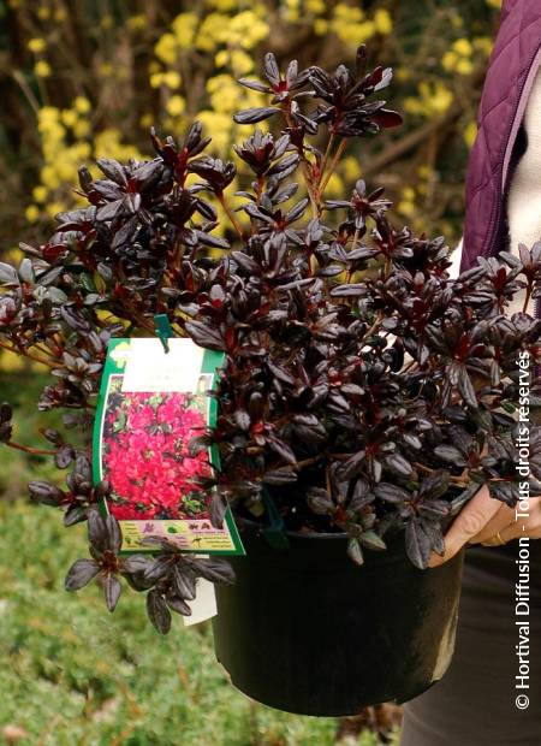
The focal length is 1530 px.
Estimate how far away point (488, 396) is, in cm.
127.2
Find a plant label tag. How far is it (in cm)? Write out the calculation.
Position in the image: (160, 444)
Endpoints: (146, 338), (179, 548)
Apparent size = sqrt((179 - 146)**2 + (548 - 338)**2) = 213 px
Actual size ~ 16.7 cm
Depth = focal length * actual size / apparent size = 1530 * 16.7 / 213 = 120.0 cm
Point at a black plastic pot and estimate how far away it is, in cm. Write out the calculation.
Position in the image: (333, 623)
Endpoints: (213, 623), (456, 623)
Apparent size = 456 - 213 = 243 px
Actual size ~ 20.8 cm
Depth = focal length * actual size / apparent size = 1530 * 20.8 / 243 = 131.0 cm
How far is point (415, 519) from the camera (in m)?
1.24
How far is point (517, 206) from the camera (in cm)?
147.7
